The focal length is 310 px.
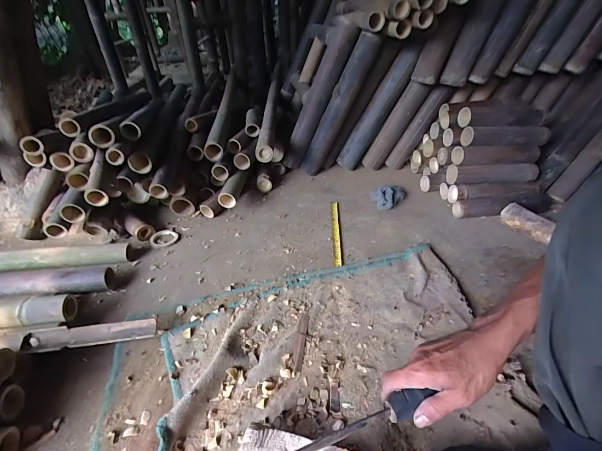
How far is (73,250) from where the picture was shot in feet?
2.52

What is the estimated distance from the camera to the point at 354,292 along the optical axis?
0.71 m

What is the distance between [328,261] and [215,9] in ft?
6.68

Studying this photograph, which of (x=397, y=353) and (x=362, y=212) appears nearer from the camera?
(x=397, y=353)

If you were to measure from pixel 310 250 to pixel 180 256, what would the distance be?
348 mm

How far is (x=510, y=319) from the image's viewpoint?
1.219 ft

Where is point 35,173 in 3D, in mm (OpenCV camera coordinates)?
(-777, -151, 902)

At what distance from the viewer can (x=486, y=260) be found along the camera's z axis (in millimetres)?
782

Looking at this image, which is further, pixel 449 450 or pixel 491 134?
pixel 491 134

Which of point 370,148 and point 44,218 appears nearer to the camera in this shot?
point 44,218

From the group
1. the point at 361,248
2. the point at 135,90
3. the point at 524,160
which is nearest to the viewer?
the point at 361,248

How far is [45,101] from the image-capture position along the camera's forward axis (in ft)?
3.16

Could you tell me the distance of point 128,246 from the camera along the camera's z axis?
0.81m

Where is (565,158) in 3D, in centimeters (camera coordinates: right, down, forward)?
(80.9, -20.5, 94.1)

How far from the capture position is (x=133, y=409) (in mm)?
524

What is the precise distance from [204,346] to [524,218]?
858 millimetres

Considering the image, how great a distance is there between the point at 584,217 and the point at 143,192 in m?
0.96

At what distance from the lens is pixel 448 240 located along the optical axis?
2.789 feet

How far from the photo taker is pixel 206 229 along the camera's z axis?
3.003ft

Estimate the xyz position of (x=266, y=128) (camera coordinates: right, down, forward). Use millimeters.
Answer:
(-114, -322, 1027)

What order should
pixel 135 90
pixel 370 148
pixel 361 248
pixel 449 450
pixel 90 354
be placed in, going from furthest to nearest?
pixel 135 90, pixel 370 148, pixel 361 248, pixel 90 354, pixel 449 450

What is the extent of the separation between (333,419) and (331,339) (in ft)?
0.48

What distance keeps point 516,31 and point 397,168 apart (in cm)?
50.5
